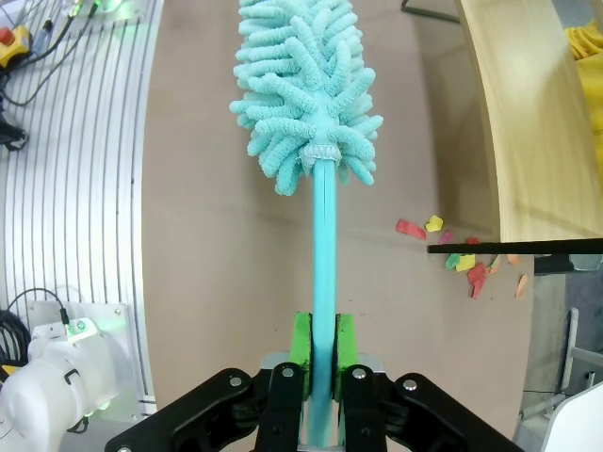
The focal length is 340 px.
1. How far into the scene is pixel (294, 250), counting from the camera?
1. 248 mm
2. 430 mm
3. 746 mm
2. 430 mm
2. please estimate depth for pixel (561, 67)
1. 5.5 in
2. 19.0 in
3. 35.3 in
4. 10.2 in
4. 10.2 in
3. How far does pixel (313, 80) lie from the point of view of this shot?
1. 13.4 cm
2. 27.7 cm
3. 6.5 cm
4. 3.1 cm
1. 13.4 cm
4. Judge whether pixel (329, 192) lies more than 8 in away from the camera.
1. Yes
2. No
2. No
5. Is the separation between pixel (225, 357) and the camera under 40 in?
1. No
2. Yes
2. Yes
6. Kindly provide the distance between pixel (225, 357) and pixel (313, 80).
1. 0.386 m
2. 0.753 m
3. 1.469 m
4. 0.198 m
1. 0.386 m
